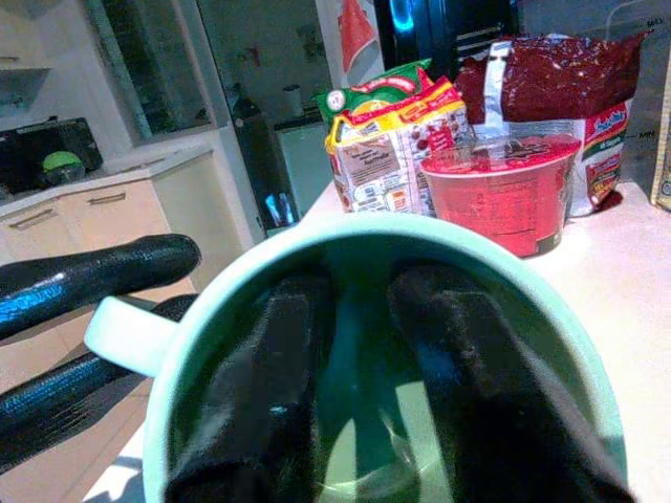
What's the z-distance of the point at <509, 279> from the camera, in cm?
8.1 centimetres
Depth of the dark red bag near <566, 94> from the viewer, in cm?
37.9 centimetres
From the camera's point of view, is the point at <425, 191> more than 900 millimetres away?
no
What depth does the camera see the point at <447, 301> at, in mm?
74 millimetres
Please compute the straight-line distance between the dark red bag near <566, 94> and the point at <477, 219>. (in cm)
15.0 centimetres
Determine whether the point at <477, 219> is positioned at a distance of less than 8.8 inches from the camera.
no
